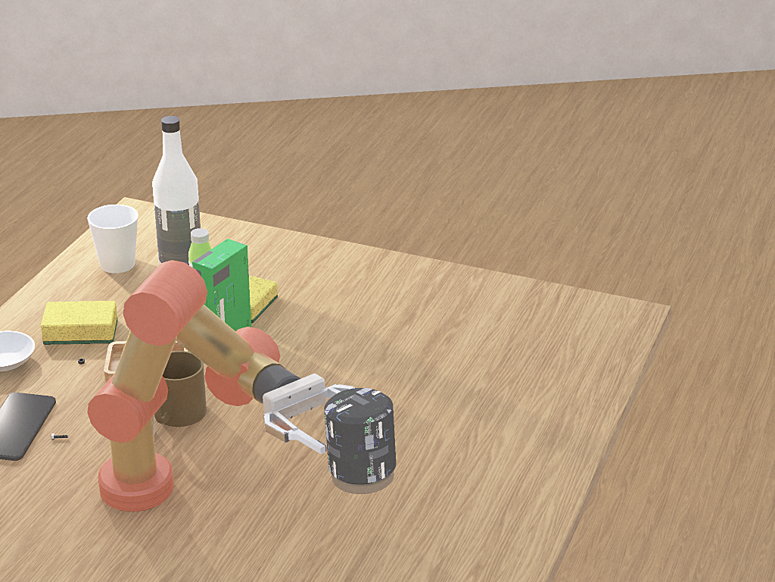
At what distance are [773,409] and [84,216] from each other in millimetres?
2065

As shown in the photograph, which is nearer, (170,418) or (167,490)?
(167,490)

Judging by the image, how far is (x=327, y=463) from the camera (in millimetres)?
2359

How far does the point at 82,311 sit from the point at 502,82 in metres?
3.09

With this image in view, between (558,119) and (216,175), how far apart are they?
1164 mm

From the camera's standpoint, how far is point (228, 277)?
2.56 metres

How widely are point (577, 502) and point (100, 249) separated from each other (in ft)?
3.28

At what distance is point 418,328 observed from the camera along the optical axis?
8.764 ft

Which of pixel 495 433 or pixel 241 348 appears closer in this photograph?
pixel 241 348

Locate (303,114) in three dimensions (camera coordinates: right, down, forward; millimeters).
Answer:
(-280, -586, 5319)

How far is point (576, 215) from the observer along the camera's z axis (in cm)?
473.0

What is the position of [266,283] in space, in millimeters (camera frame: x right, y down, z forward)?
(-207, -12, 2732)

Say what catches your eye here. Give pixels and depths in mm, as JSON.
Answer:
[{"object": "bottle", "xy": [175, 197], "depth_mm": 2690}, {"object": "box", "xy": [227, 283], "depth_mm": 2560}]

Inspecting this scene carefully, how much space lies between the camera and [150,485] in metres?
2.26

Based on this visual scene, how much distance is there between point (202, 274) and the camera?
253.2 cm

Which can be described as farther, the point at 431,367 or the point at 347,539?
the point at 431,367

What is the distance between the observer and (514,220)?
15.424ft

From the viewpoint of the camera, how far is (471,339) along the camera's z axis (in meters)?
2.64
